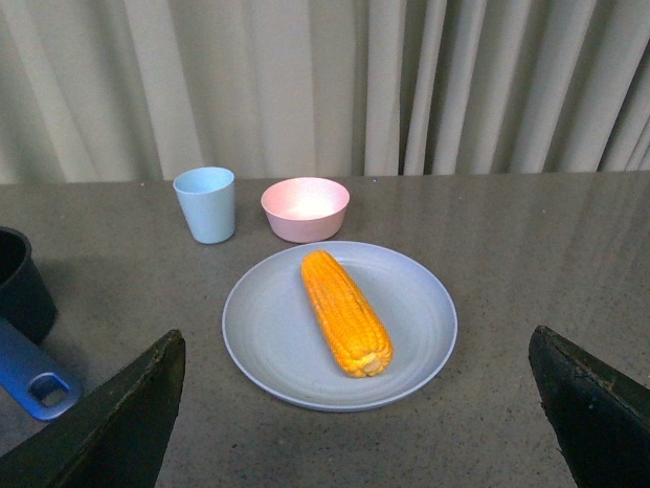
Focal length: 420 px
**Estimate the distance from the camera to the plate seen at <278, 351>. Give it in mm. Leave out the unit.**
388

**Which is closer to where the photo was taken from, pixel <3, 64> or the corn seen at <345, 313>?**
corn seen at <345, 313>

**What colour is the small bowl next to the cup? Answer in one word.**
Pink

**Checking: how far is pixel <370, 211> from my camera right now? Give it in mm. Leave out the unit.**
617

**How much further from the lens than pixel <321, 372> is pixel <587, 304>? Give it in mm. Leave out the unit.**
79

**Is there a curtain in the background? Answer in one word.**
Yes

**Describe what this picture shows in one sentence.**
An ear of corn lies on a pale plate on a grey-brown table, with a light blue cup and a pink bowl behind it, a dark container and a blue object at the left, and a pale curtain in the background.

